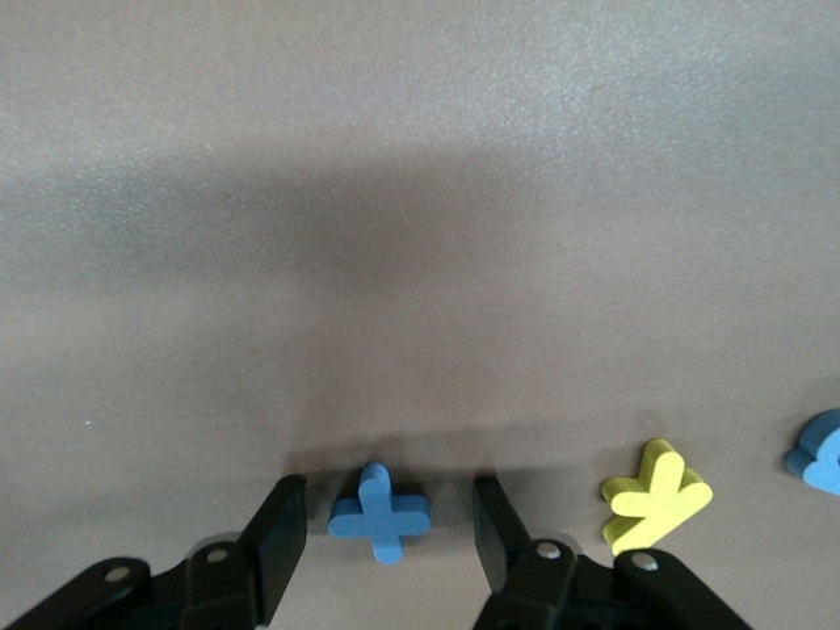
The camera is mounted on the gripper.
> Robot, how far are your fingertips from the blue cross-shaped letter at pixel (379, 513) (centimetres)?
The gap is 2 cm.
